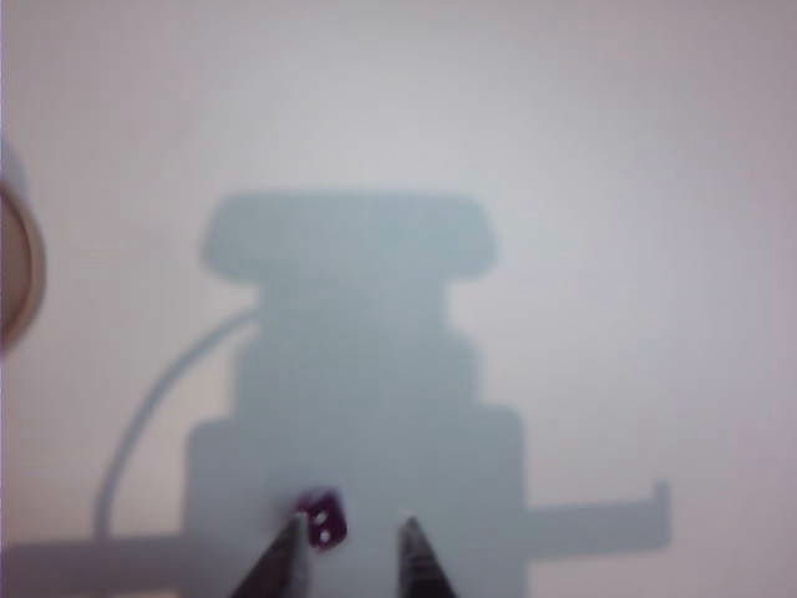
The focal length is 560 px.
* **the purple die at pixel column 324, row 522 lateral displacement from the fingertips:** Left by 13 mm.
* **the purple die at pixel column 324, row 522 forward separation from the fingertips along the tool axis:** 34 mm.
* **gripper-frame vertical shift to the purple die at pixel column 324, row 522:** Down by 47 mm.
